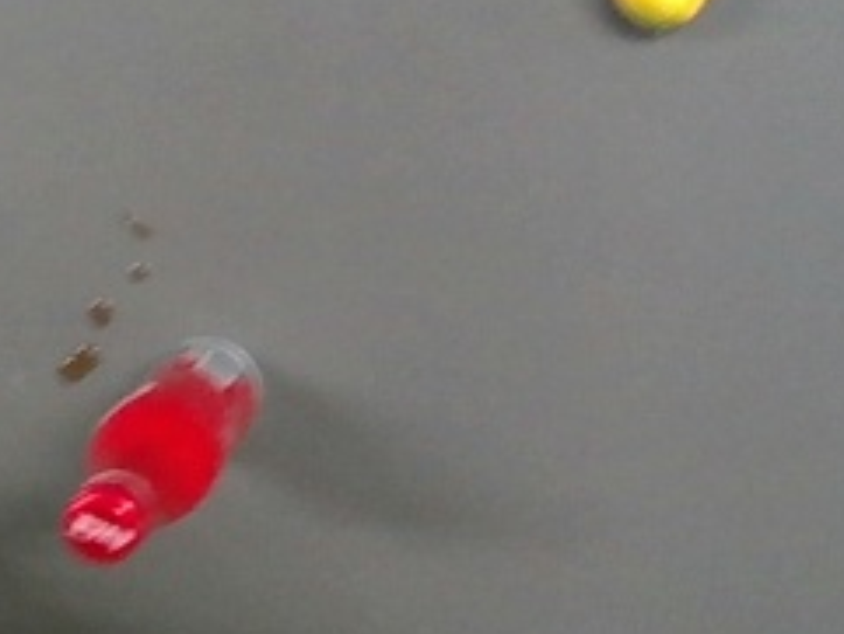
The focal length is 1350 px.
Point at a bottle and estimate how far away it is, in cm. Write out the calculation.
Pixel: (169, 436)
Edge pixels: (114, 407), (203, 496)
Apparent size = √((203 - 114)² + (496 - 407)²) = 126 px
Actual size ≈ 5.0 cm
Depth = focal length · actual size / apparent size = 1350 · 5.0 / 126 = 53.6 cm
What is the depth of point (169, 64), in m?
0.62
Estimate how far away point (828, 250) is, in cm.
61.8
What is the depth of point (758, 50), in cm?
60.1
